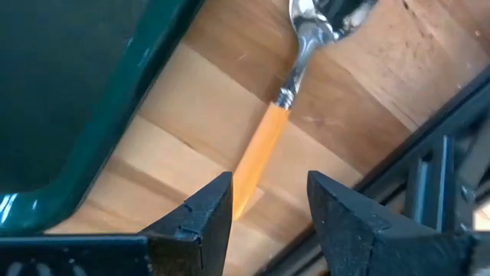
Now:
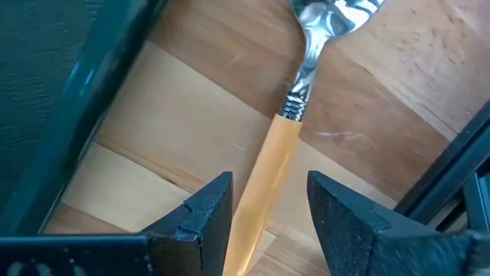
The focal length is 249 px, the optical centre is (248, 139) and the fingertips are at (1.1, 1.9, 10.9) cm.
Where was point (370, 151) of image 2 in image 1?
[345, 134]
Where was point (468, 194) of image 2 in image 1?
[413, 175]
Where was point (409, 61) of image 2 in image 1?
[384, 66]
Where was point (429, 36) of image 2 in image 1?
[402, 47]
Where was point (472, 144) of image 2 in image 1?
[427, 136]
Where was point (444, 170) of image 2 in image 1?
[402, 154]
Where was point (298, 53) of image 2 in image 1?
[292, 54]
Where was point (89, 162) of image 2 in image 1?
[133, 129]
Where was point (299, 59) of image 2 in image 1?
[293, 60]
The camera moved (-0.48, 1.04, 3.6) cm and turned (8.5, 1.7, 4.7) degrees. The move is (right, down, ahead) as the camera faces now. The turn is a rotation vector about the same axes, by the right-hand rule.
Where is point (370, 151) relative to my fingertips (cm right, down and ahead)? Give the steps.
Match in image 1: (345, 134)
Lens distortion: small
Corrected for the turn = (345, 134) rotated by (-8.5, -1.7, -4.7) degrees = (338, 163)
Shift in x = 338 - 370 = -32 px
Pixels from centre = 338 - 248 = 90 px
Depth = (focal length * move right - pixels from centre * move ahead) / shift = (249 * (-0.48) - 90 * 3.6) / (-32) = (-119.52 - 324) / (-32) = -443.52 / (-32) = 13.9 cm
Right of the camera = (x - centre x) * depth / focal length = (370 - 248) * 13.9 / 249 = 6.8 cm
Down from the camera = (y - centre y) * depth / focal length = (151 - 139) * 13.9 / 249 = 0.7 cm
From the fingertips = (right, down, depth) - fingertips = (6.8, 0.7, 13.9) - (1.1, 1.9, 10.9) = (5.7, -1.2, 3.0) cm
Would the fingertips close on that exact spot? no
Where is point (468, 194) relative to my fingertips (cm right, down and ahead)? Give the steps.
Match in image 1: (413, 175)
Lens distortion: small
Corrected for the turn = (413, 175) rotated by (-8.5, -1.7, -4.7) degrees = (411, 199)
Shift in x = 411 - 468 = -57 px
Pixels from centre = 411 - 248 = 163 px
Depth = (focal length * move right - pixels from centre * move ahead) / shift = (249 * (-0.48) - 163 * 3.6) / (-57) = (-119.52 - 586.8) / (-57) = -706.32 / (-57) = 12.4 cm
Right of the camera ~ 11.1 cm
Down from the camera ~ 2.8 cm
From the fingertips = (right, down, depth) - fingertips = (11.1, 2.8, 12.4) - (1.1, 1.9, 10.9) = (10.0, 0.9, 1.5) cm
Would the fingertips close on that exact spot? no
